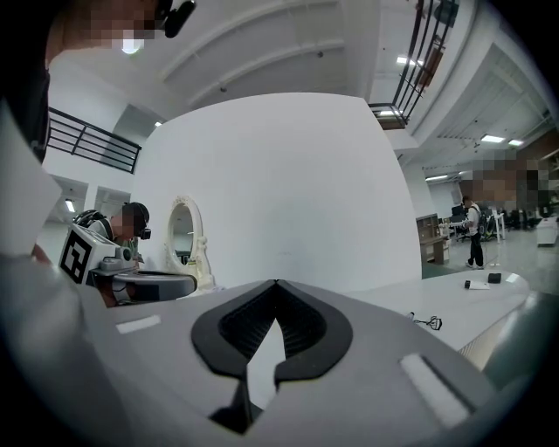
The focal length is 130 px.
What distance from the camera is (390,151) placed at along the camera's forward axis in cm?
62.7

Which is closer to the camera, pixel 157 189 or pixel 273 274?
pixel 273 274

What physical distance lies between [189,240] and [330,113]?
5.229ft

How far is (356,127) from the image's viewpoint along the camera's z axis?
70.6cm

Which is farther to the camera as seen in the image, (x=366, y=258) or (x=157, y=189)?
(x=157, y=189)

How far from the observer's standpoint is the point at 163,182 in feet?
4.33

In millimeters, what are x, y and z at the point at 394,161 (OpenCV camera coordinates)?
(712, -359, 617)

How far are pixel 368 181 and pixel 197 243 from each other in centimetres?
126.0

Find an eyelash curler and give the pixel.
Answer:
(431, 322)

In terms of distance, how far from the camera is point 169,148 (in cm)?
141.7

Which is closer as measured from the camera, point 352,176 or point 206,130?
point 352,176

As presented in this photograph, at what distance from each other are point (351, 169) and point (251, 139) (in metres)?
0.78

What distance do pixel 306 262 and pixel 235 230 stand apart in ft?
1.70

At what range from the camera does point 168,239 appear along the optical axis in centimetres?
113.0

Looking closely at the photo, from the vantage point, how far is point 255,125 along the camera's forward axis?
0.96 meters

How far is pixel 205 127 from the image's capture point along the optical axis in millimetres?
1186

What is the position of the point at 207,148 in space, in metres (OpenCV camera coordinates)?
(-0.694, -0.700, 1.110)

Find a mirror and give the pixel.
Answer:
[182,231]

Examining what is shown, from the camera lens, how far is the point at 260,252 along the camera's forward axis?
81.7cm
